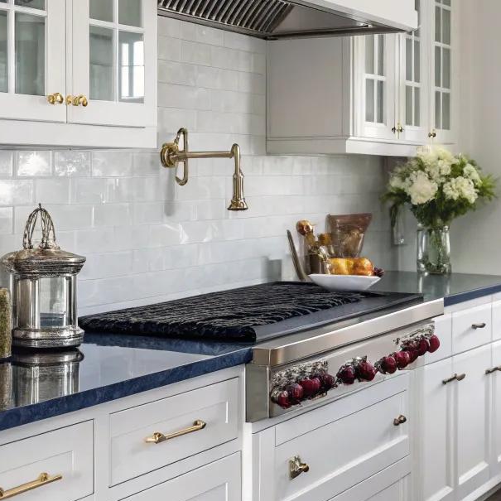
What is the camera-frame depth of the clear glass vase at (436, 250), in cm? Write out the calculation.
Edges: (434, 229), (434, 275)
True span across the line of sight ≈ 20.4 cm
Apparent span = 275 - 229 = 46 px
Focal length ≈ 1080 px
Depth = focal length * true span / apparent span = 1080 * 20.4 / 46 = 479.0 cm
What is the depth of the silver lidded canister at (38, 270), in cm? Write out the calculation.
Edges: (40, 205), (40, 352)
True span across the line of sight ≈ 34.9 cm
Apparent span = 352 - 205 = 147 px
Depth = focal length * true span / apparent span = 1080 * 34.9 / 147 = 256.4 cm
